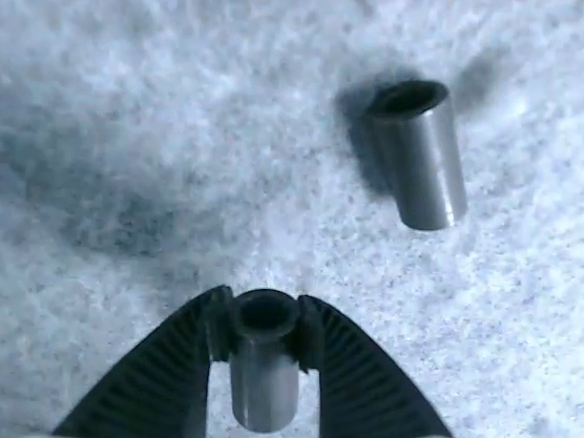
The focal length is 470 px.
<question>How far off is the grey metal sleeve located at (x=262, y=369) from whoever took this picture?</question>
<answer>0.114 m</answer>
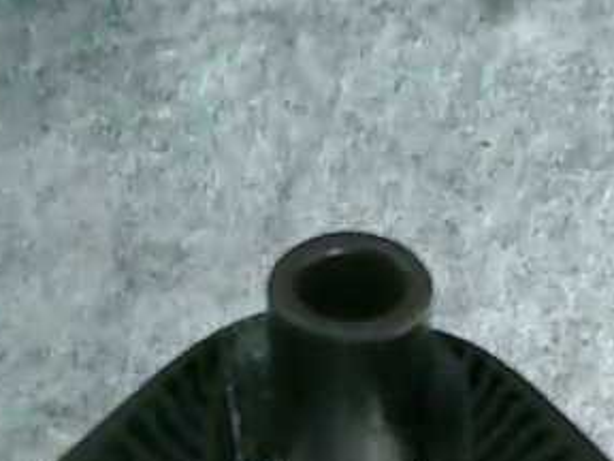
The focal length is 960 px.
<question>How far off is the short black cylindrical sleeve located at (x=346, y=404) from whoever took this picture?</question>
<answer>0.108 m</answer>
